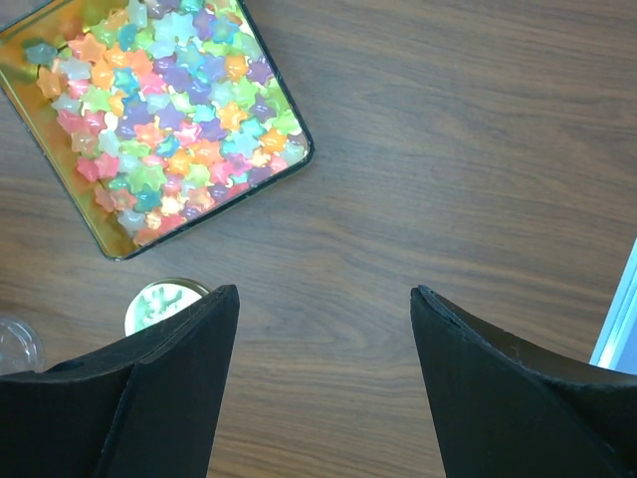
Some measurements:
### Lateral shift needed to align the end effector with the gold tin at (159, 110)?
128 mm to the left to line up with the gold tin at (159, 110).

